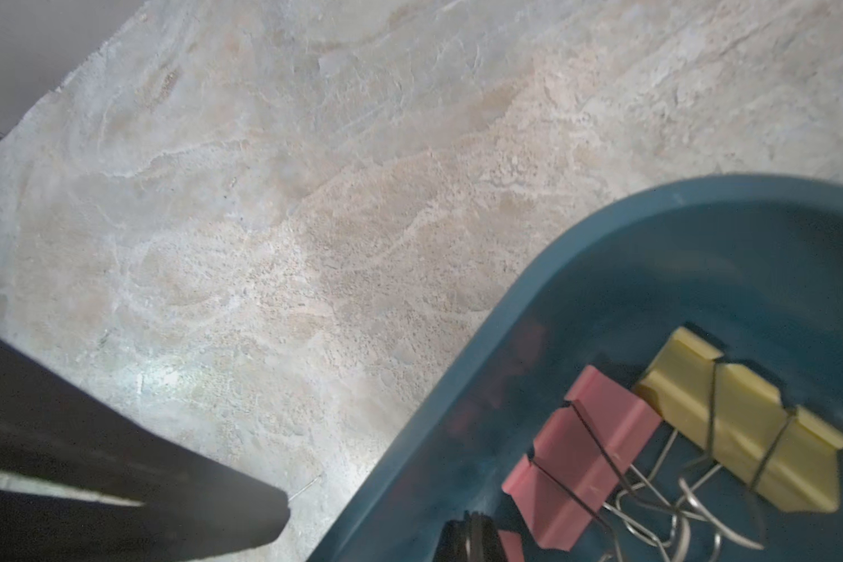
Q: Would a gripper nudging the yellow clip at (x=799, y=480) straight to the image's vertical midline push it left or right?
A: Left
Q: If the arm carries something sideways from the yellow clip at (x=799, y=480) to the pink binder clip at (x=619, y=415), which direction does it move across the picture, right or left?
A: Left
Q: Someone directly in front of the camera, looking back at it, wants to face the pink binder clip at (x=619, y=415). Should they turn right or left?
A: Left
